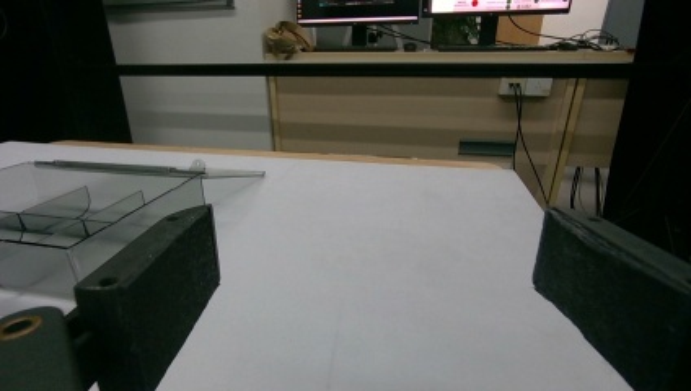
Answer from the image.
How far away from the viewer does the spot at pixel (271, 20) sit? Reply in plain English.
The spot at pixel (271, 20) sits about 142 cm away.

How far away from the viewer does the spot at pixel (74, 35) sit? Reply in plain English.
The spot at pixel (74, 35) sits about 125 cm away.

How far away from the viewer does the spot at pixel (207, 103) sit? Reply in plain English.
The spot at pixel (207, 103) sits about 149 cm away.

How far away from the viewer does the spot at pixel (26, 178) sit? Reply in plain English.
The spot at pixel (26, 178) sits about 32 cm away.

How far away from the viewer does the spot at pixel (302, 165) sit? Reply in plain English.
The spot at pixel (302, 165) sits about 45 cm away.

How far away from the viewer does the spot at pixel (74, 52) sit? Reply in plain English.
The spot at pixel (74, 52) sits about 126 cm away.

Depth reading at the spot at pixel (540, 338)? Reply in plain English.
Its depth is about 18 cm.

